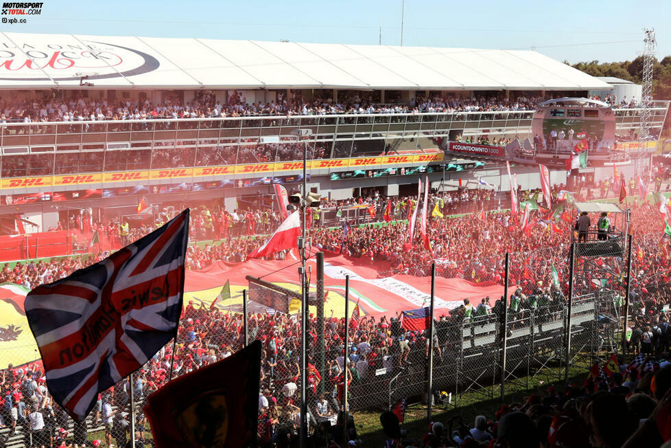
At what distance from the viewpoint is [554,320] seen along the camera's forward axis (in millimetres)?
14227

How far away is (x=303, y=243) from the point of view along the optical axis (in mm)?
9359

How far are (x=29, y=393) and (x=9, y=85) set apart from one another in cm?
2378

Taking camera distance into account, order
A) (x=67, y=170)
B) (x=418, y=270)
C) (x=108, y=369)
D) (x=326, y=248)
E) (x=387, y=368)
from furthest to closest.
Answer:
(x=67, y=170) → (x=326, y=248) → (x=418, y=270) → (x=387, y=368) → (x=108, y=369)

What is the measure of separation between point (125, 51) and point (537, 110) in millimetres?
24300

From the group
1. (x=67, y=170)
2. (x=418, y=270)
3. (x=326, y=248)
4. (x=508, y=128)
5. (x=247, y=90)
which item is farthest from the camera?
(x=508, y=128)

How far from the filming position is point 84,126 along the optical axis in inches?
1174

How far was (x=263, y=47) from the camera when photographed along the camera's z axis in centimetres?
4256

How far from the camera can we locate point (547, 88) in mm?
48938

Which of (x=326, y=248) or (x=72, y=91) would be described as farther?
(x=72, y=91)

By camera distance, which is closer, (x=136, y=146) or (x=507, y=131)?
(x=136, y=146)

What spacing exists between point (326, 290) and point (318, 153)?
803 inches

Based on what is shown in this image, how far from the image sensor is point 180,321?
40.9 feet

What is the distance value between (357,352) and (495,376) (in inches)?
122

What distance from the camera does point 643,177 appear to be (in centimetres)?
4847

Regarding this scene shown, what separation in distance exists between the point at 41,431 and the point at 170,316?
4.38 m

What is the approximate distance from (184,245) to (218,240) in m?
19.8

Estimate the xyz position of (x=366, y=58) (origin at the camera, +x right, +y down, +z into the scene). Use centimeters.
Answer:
(199, -1080, 4519)

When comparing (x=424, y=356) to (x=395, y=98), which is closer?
(x=424, y=356)

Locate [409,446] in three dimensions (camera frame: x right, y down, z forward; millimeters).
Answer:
(792, 2362, 7379)

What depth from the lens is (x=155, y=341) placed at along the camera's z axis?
21.8ft

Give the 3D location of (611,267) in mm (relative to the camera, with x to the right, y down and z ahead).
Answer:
(6597, 1041, 16562)

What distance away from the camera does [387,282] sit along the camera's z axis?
57.6 feet
